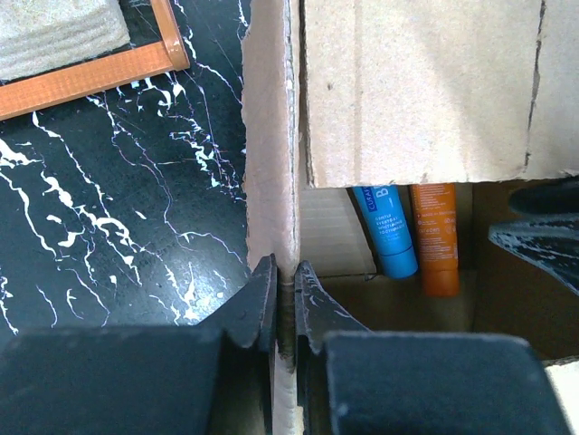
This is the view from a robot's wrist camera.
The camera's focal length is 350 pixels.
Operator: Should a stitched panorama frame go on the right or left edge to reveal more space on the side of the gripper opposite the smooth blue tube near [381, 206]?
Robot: Left.
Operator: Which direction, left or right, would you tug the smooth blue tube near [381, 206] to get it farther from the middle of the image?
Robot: Right.
